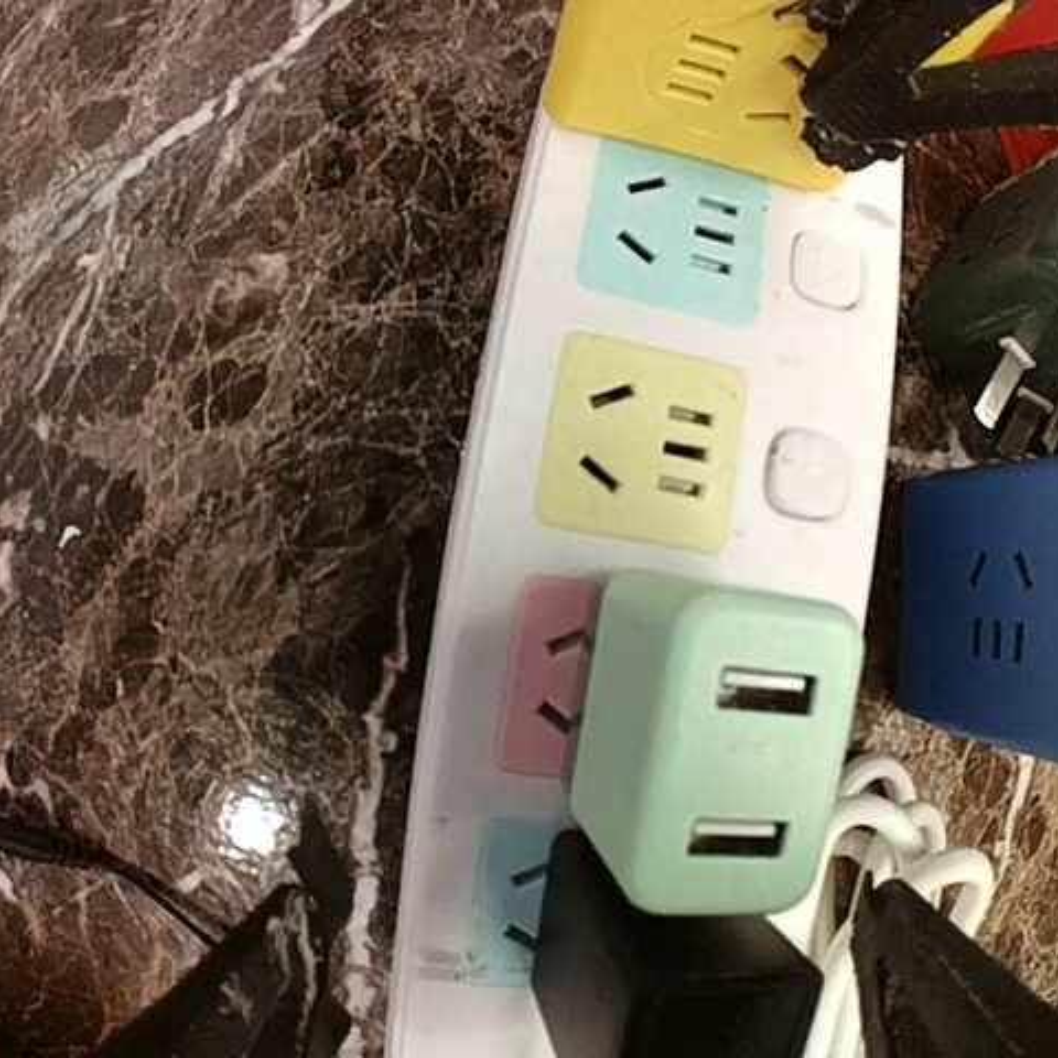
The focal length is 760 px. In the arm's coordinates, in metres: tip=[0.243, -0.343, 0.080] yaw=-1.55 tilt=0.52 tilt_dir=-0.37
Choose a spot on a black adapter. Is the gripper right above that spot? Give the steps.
Black adapter: pixel (635, 981)
Where the gripper would land: (611, 932)
Error right in the picture ≈ -0.001 m
Error up in the picture ≈ 0.000 m
Picture right, in the arm's axes = (cos(yaw), sin(yaw)) = (cos(-1.55), sin(-1.55)) = (0.021, -1.000)
Picture up, in the arm's axes = (-sin(yaw), cos(yaw)) = (1.000, 0.021)
Move = error right · picture right + error up · picture up = -0.001 · (0.021, -1.000) + 0.000 · (1.000, 0.021) = (0.000, 0.001) m
Target = tip + move = (0.243, -0.343) + (0.000, 0.001) = (0.243, -0.342) m
Distance to move = √(0.000² + 0.001²) = 0.001 m
Lined up (within 0.02 m)? 0.001 < 0.02, so yes
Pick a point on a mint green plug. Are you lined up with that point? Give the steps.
Mint green plug: pixel (724, 688)
Where the gripper would land: (611, 932)
Error right in the picture ≈ 0.011 m
Error up in the picture ≈ 0.035 m
Picture right, in the arm's axes = (cos(yaw), sin(yaw)) = (cos(-1.55), sin(-1.55)) = (0.021, -1.000)
Picture up, in the arm's axes = (-sin(yaw), cos(yaw)) = (1.000, 0.021)
Move = error right · picture right + error up · picture up = 0.011 · (0.021, -1.000) + 0.035 · (1.000, 0.021) = (0.035, -0.010) m
Target = tip + move = (0.243, -0.343) + (0.035, -0.010) = (0.278, -0.353) m
Distance to move = √(0.035² + (-0.010)²) = 0.036 m
Lined up (within 0.02 m)? 0.036 ≥ 0.02, so no
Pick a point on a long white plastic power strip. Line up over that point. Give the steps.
Long white plastic power strip: pixel (816, 358)
Where the gripper would land: (611, 932)
Error right in the picture ≈ 0.046 m
Error up in the picture ≈ 0.087 m
Picture right, in the arm's axes = (cos(yaw), sin(yaw)) = (cos(-1.55), sin(-1.55)) = (0.021, -1.000)
Picture up, in the arm's axes = (-sin(yaw), cos(yaw)) = (1.000, 0.021)
Move = error right · picture right + error up · picture up = 0.046 · (0.021, -1.000) + 0.087 · (1.000, 0.021) = (0.088, -0.044) m
Target = tip + move = (0.243, -0.343) + (0.088, -0.044) = (0.331, -0.387) m
Distance to move = √(0.088² + (-0.044)²) = 0.098 m
Lined up to begin with (within 0.02 m)? 0.098 ≥ 0.02, so no
